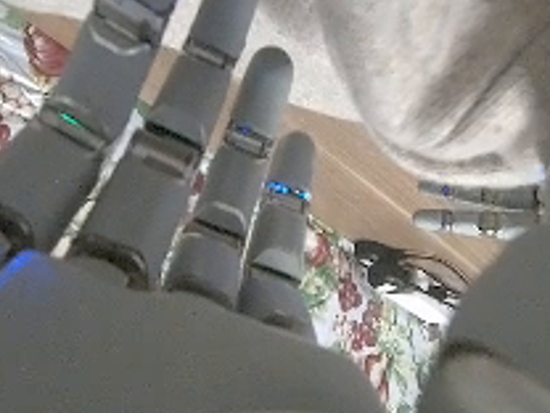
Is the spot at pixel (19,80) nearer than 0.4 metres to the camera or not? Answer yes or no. no
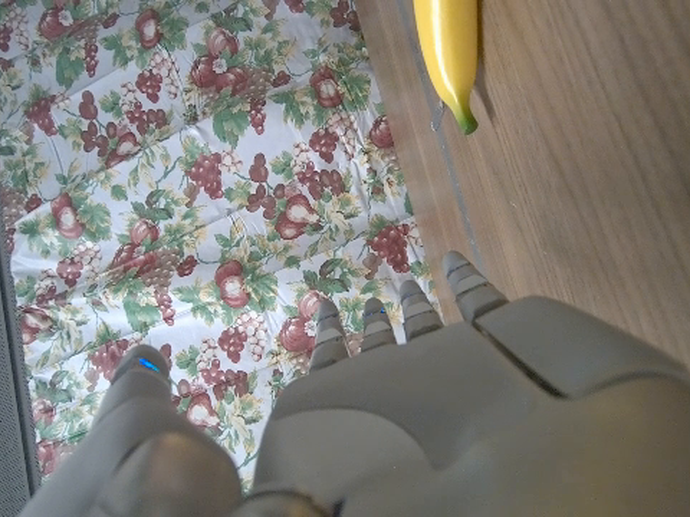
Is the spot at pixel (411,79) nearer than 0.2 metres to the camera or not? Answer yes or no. no
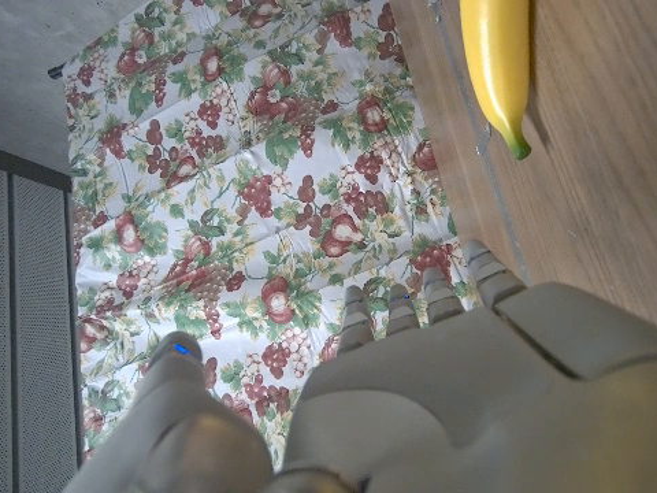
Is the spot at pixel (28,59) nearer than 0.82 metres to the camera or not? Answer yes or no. no
